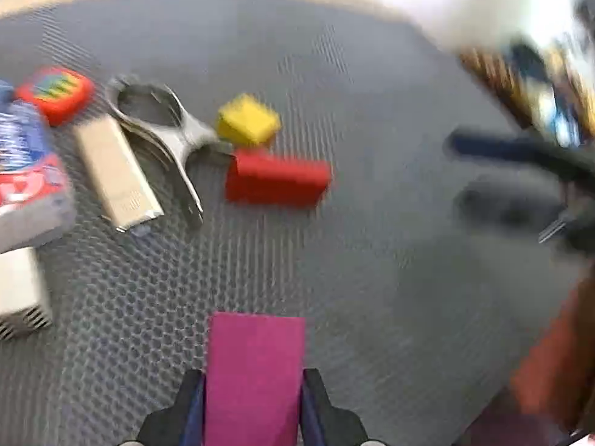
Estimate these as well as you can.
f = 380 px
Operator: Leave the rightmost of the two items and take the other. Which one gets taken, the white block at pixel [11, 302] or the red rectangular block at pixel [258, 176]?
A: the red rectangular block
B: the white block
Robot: B
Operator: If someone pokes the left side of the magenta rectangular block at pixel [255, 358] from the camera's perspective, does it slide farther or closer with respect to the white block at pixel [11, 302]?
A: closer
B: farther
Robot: B
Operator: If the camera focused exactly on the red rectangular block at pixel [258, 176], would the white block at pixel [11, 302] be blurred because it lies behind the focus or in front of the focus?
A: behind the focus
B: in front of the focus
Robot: B
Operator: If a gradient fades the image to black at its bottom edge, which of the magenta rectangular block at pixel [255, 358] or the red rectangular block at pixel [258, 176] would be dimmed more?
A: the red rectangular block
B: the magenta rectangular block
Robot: B
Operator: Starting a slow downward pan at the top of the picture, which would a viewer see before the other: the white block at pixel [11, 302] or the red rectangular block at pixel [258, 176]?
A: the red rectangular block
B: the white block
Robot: A
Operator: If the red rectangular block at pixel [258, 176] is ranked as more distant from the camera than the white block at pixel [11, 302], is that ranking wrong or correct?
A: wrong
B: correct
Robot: B
